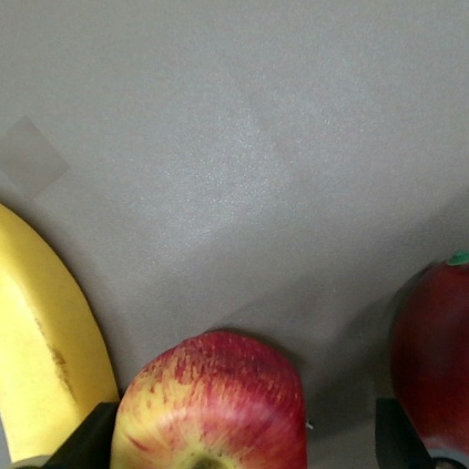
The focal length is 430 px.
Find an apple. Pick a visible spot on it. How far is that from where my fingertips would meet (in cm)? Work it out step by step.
Where the fingertips would meet: at (251, 410), depth ≈ 16.4 cm
Apple: at (211, 426), depth ≈ 13.1 cm
Ahead = object depth - fingertip depth = 13.1 - 16.4 = -3.3 cm
Right of the fingertips ≈ -1.0 cm
Down from the fingertips ≈ -0.8 cm
Total distance = sqrt(ahead^2 + right^2 + down^2) = sqrt((-3.3)^2 + (-1.0)^2 + (-0.8)^2) = 3.5 cm
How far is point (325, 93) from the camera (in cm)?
17.8
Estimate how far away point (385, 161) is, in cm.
17.9
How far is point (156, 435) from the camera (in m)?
0.131
